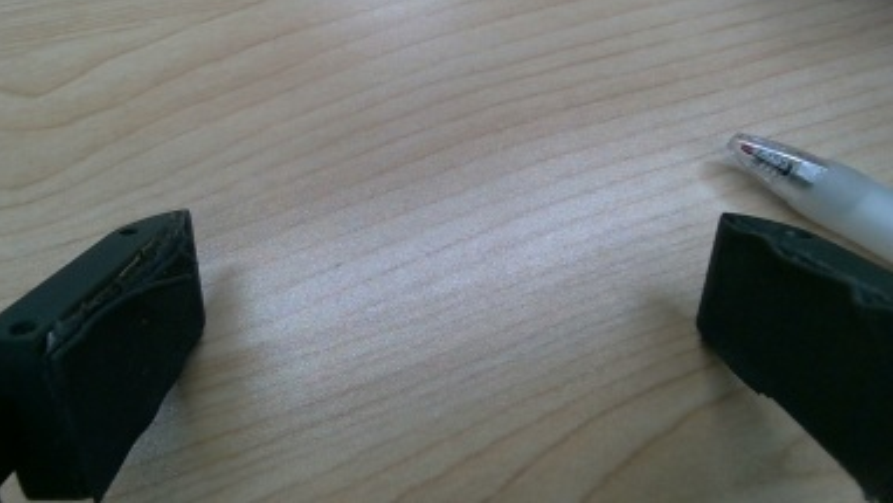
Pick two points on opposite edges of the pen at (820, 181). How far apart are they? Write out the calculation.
Real size ≈ 1.2 cm
Edge pixels: (803, 214), (832, 161)
Size in pixels = √((832 - 803)² + (214 - 161)²) = 60 px
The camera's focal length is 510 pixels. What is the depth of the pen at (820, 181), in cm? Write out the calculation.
Distance = focal length × real size / size in pixels = 510 × 1.2 / 60 = 10.2 cm
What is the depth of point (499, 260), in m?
0.101
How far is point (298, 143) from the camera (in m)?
0.112
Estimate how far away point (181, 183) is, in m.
0.108
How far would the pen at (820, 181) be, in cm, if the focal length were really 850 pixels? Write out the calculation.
Distance = focal length × real size / size in pixels = 850 × 1.2 / 60 = 17.0 cm
